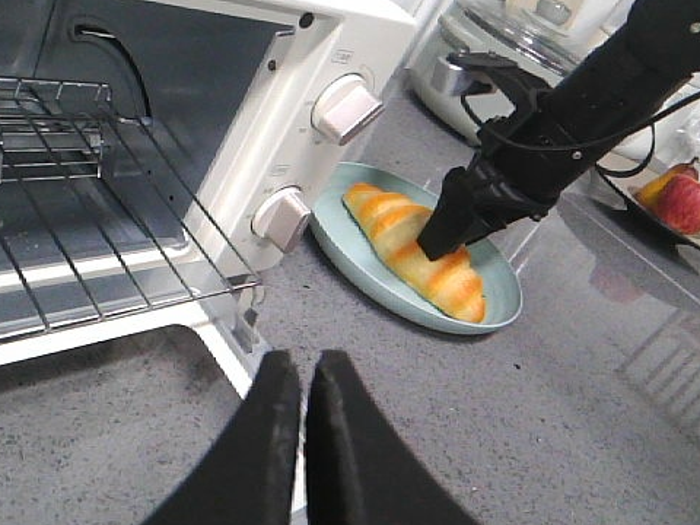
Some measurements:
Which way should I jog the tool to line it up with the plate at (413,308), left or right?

right

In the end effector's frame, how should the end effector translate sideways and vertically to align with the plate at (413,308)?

7.7 cm right / 17.0 cm down

